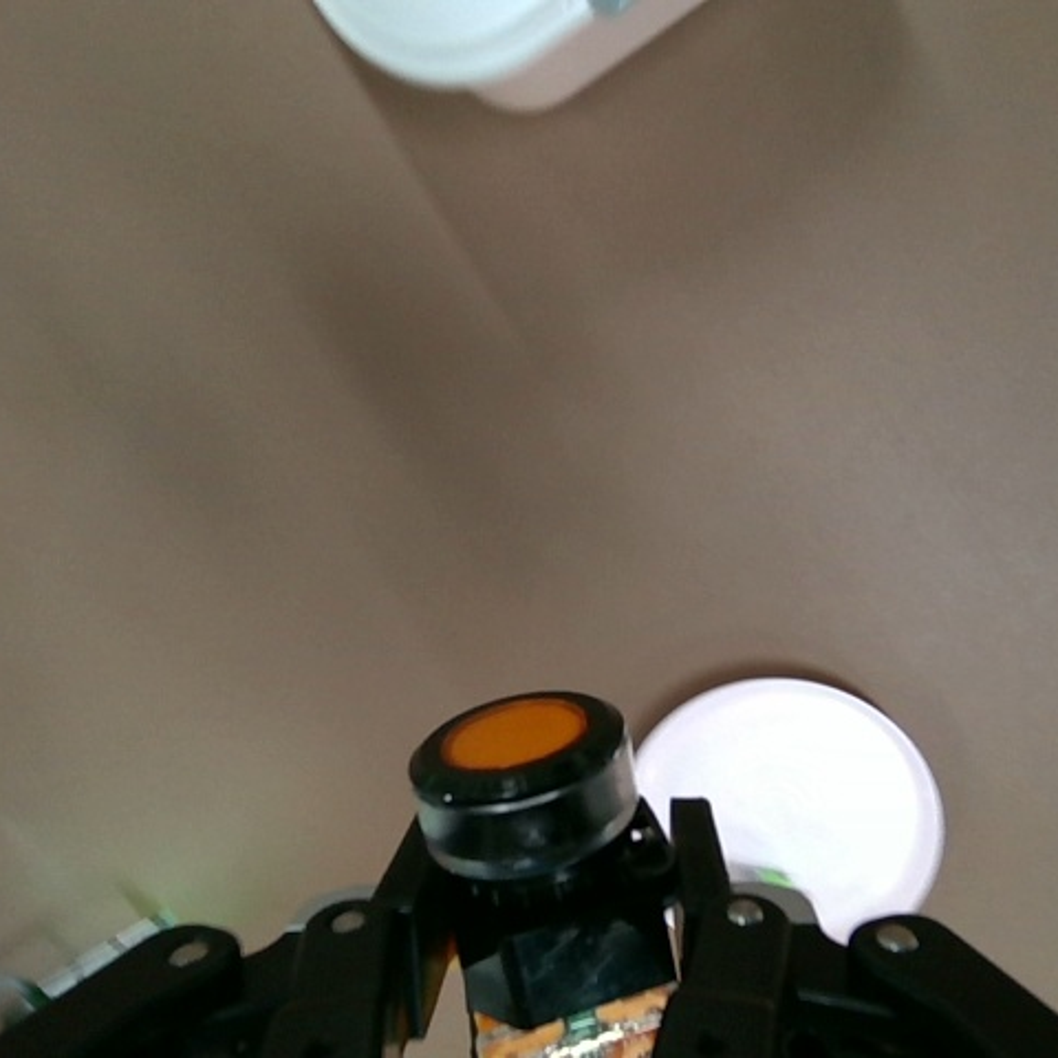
Prompt: Wider than 1.5 centimeters? I mean the orange switch at (x=523, y=779).
Response: Yes.

Prompt: What's the range from the camera to the orange switch at (x=523, y=779), in cm?
Response: 12.2

